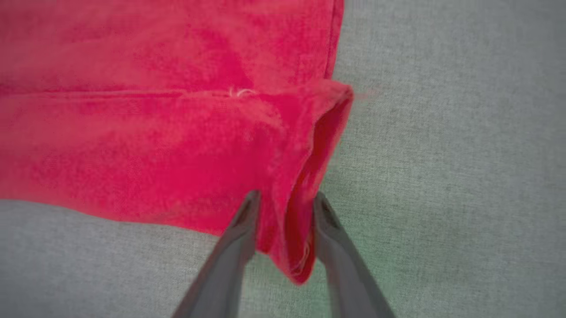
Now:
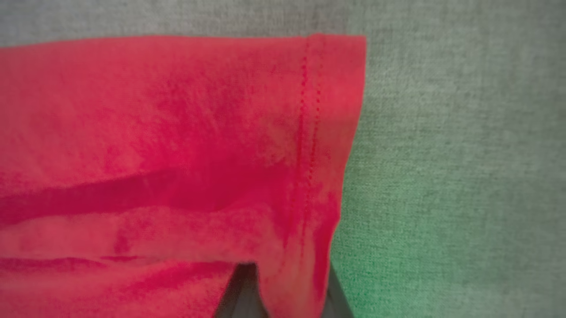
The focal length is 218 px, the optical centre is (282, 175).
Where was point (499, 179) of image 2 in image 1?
[432, 106]
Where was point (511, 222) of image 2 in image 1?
[445, 135]
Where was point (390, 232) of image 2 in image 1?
[368, 135]
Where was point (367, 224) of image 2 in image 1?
[352, 128]
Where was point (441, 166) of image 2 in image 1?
[397, 94]
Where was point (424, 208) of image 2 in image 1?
[389, 120]
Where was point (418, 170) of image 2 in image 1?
[383, 95]
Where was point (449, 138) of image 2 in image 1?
[400, 78]
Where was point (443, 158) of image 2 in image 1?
[398, 89]
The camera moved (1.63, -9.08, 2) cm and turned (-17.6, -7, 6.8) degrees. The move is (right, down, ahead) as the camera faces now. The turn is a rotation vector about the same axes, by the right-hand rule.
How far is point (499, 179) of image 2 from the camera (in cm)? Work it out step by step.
In image 1: (432, 106)
Lens distortion: too large to triangulate
Depth ≈ 7.9 cm
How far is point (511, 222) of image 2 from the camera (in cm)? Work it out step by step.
In image 1: (445, 135)
Lens distortion: too large to triangulate
Depth ≈ 8.2 cm
